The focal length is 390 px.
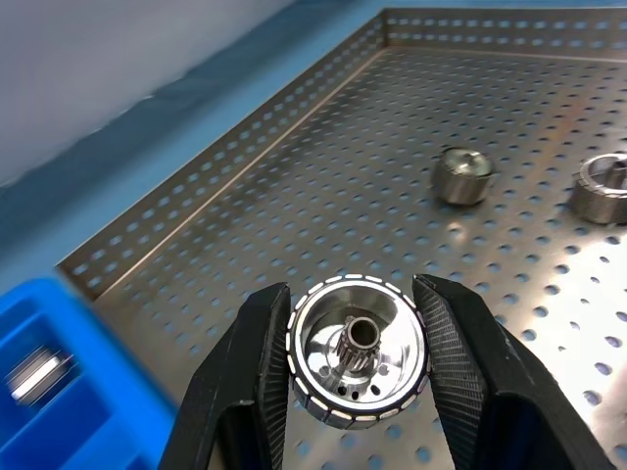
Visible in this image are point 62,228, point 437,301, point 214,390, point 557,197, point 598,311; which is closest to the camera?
point 214,390

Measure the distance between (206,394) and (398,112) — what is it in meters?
0.369

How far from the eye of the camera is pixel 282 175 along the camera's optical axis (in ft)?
1.160

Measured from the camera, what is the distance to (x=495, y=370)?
0.064 metres

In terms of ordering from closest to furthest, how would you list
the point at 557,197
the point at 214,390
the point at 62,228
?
the point at 214,390 → the point at 557,197 → the point at 62,228

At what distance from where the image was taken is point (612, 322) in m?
0.205

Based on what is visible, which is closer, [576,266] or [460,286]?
[460,286]

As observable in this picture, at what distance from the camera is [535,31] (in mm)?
393

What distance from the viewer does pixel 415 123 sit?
14.37 inches

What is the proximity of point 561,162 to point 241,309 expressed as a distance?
0.302 meters

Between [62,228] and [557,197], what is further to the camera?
[62,228]

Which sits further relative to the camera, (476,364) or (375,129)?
(375,129)

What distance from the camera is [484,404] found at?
0.062m

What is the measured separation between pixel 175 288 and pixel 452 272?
200 mm

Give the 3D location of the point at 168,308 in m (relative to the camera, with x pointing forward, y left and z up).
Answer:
(0.282, 0.106, -0.053)

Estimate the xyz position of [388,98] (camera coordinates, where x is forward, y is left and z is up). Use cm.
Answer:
(40.4, -7.9, 14.6)

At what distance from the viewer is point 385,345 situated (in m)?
0.096

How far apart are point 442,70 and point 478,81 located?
4.4 centimetres

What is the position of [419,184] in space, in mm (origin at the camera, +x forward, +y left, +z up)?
(311, -86, 43)

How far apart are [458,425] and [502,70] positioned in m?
0.420

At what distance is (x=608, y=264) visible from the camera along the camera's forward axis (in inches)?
8.99

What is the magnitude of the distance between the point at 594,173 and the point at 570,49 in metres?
0.209

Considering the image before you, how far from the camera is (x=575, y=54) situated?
0.383 metres
